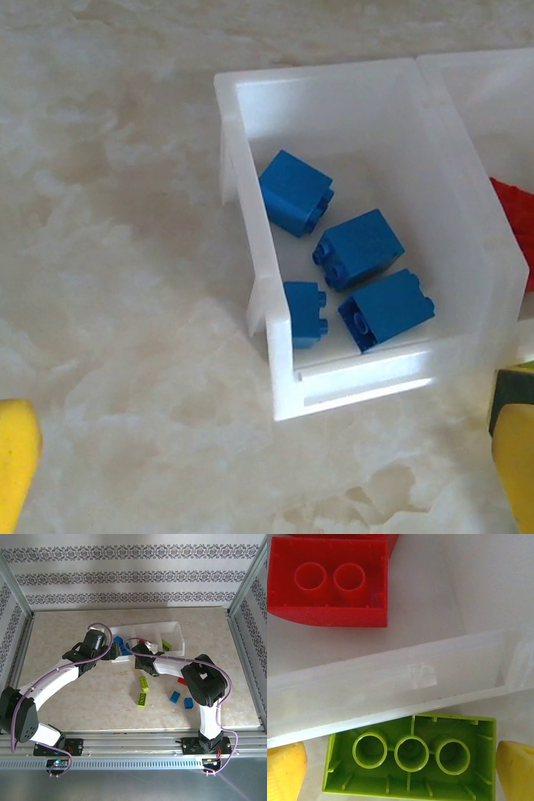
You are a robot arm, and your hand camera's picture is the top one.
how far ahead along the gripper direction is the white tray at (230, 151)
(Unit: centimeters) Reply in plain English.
Depth-wise, along the approach, the white tray at (230, 151) lies in front of the fingers by 16.4 cm.
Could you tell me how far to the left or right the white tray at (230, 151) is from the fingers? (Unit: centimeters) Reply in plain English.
The arm's lateral step to align the jaws with the white tray at (230, 151) is 1.9 cm left.
